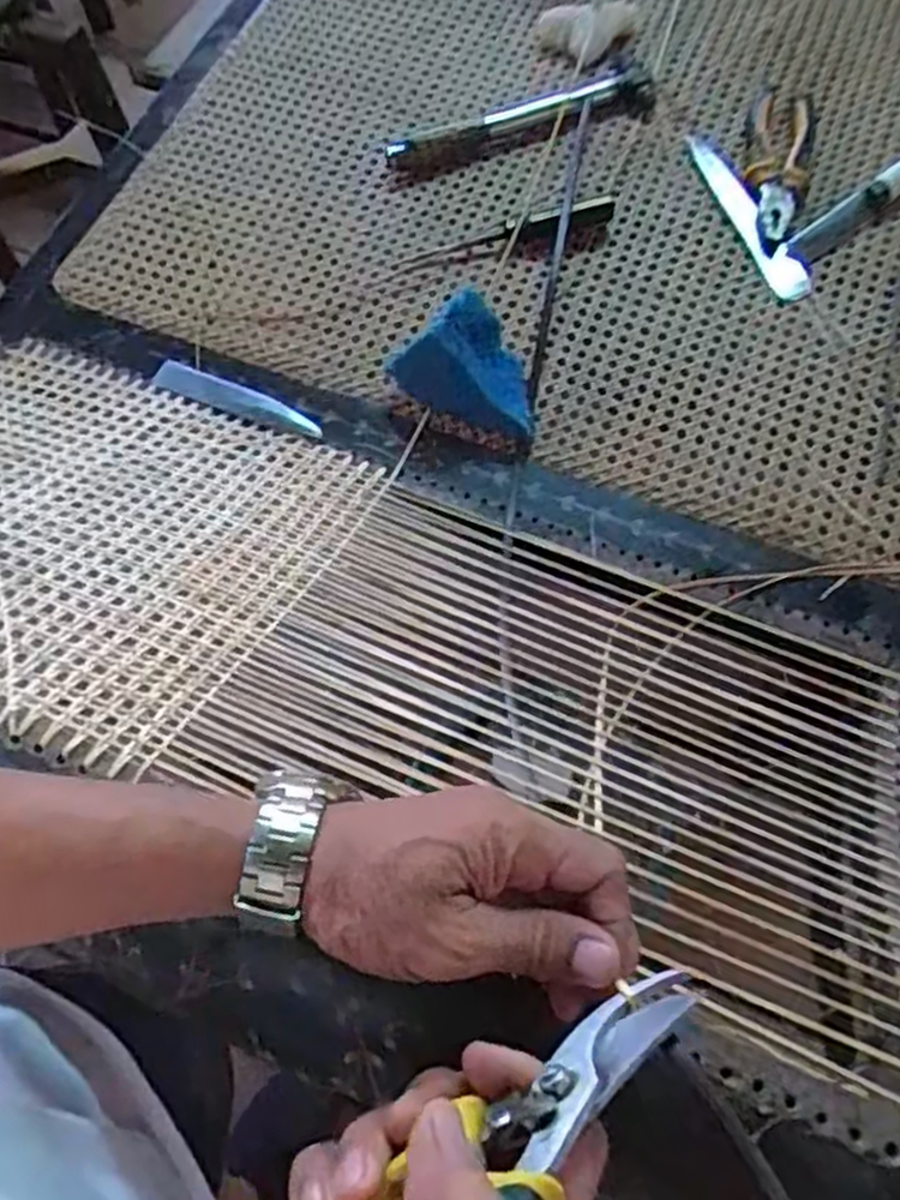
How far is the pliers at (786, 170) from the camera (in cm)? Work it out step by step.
Edge pixels: (775, 92), (760, 243)
Real span across the line of sight ≈ 12.2 cm
Span in pixels = sqrt((775 - 760)^2 + (243 - 92)^2) = 152 px
Focal length ≈ 860 px
Distance = focal length * real span / span in pixels = 860 * 12.2 / 152 = 69.0 cm
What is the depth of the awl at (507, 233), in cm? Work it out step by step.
Edge pixels: (399, 264), (614, 212)
Real span across the line of sight ≈ 17.4 cm
Span in pixels = sqrt((614 - 399)^2 + (264 - 212)^2) = 221 px
Distance = focal length * real span / span in pixels = 860 * 17.4 / 221 = 67.7 cm
